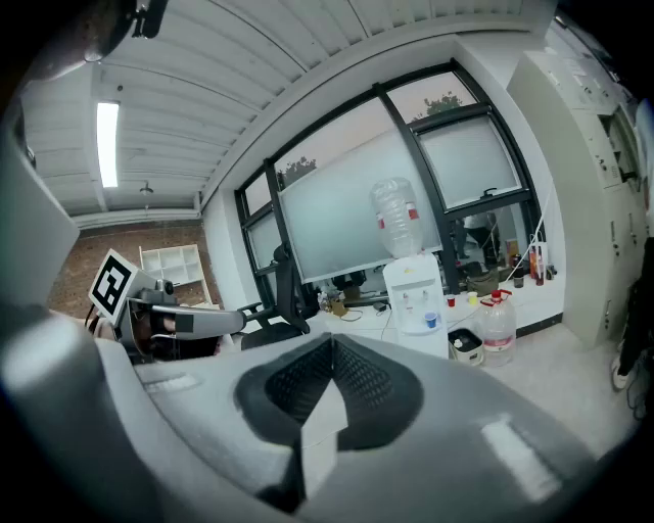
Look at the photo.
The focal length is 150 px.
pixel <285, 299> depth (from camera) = 1.21 m
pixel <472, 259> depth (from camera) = 1.22 m
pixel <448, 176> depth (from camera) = 1.06 m
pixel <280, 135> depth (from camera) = 1.62 m
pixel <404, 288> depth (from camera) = 0.85 m
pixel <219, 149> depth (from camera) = 1.70 m
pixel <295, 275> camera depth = 1.97 m
